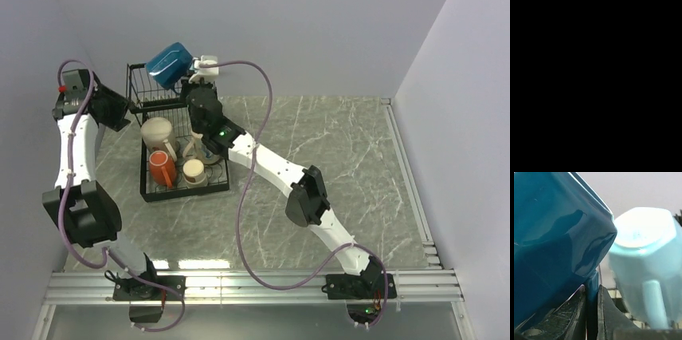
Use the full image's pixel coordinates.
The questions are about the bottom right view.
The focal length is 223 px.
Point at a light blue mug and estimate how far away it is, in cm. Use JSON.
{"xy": [650, 257], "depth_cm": 17.1}
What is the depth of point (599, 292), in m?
0.130
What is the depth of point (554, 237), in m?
0.096
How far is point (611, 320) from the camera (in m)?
0.088
